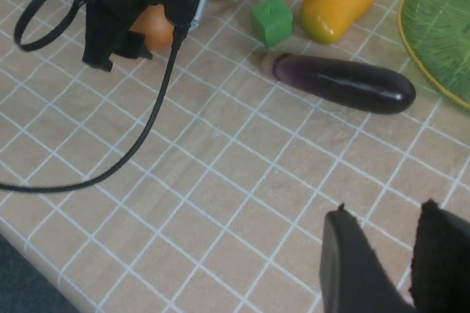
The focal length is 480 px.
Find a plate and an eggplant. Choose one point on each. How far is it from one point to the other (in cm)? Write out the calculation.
Plate: at (461, 15), depth ≈ 54.0 cm
Eggplant: at (362, 85), depth ≈ 46.3 cm
Offset in the image plane ≈ 16.1 cm
Depth offset = 54.0 - 46.3 = 7.7 cm
Total distance = √(offset in the image plane² + depth offset²) = √(16.1² + 7.7²) = 17.8 cm
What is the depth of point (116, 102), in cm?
52.8
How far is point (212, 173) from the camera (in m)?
0.471
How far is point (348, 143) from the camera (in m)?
0.473
